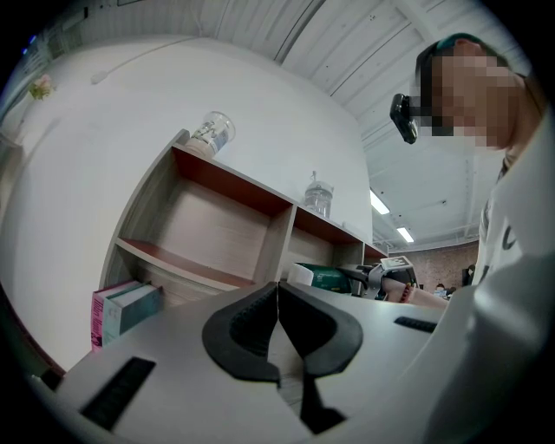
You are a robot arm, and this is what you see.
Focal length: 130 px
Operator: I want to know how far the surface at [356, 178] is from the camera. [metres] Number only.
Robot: 0.754
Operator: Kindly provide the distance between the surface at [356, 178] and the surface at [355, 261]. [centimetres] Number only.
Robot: 60.1
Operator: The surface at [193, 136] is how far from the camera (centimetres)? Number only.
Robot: 22.9
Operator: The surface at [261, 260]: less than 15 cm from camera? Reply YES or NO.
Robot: NO
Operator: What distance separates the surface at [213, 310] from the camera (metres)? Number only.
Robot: 0.062
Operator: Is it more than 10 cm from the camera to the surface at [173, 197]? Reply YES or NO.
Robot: YES
